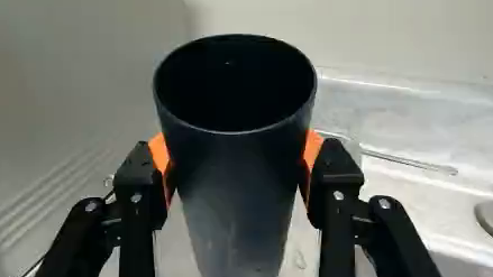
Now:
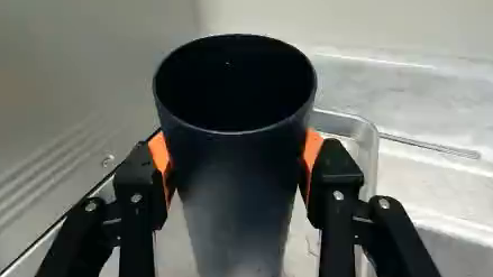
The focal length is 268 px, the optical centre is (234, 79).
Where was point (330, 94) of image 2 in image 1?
[318, 113]
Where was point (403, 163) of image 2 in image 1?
[385, 179]
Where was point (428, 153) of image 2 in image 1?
[408, 169]
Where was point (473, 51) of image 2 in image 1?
[448, 74]
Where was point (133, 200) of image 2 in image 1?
on the gripper
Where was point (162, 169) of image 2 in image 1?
on the gripper
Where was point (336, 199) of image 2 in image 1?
on the gripper
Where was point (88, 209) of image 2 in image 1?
on the gripper
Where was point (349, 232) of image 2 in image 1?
on the gripper
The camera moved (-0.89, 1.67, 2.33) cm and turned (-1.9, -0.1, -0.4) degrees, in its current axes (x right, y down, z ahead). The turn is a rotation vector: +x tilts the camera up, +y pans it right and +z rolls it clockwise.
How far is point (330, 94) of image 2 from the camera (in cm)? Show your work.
In image 1: (318, 113)
Lens distortion: small
Corrected for the turn = (318, 113) rotated by (1.9, 0.1, 0.4) degrees = (318, 105)
Shift in x = 318 - 330 = -12 px
Pixels from centre = 318 - 234 = 84 px
Depth = (focal length * move right - pixels from centre * move ahead) / shift = (268 * (-0.89) - 84 * 2.33) / (-12) = (-238.52 - 195.72) / (-12) = -434.24 / (-12) = 36.2 cm
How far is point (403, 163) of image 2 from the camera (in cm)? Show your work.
In image 1: (385, 179)
Lens distortion: small
Corrected for the turn = (385, 179) rotated by (1.9, 0.1, 0.4) degrees = (383, 170)
Shift in x = 383 - 403 = -20 px
Pixels from centre = 383 - 234 = 149 px
Depth = (focal length * move right - pixels from centre * move ahead) / shift = (268 * (-0.89) - 149 * 2.33) / (-20) = (-238.52 - 347.17) / (-20) = -585.69 / (-20) = 29.3 cm
